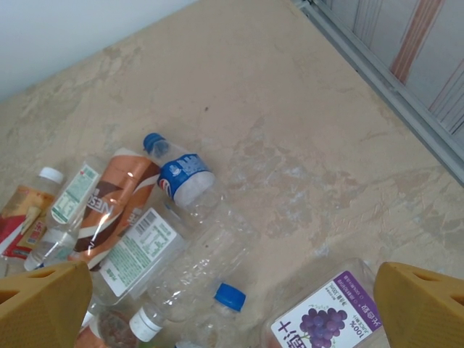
1. Tracing a straight line with your finger from the grape-label bottle at x=333, y=319 toward the blue label at x=191, y=196, do you move right or left?
[A] left [B] right
A
2. If the camera were pointing due south, would the blue label at x=191, y=196 be east or west of the grape-label bottle at x=333, y=319?
[A] west [B] east
B
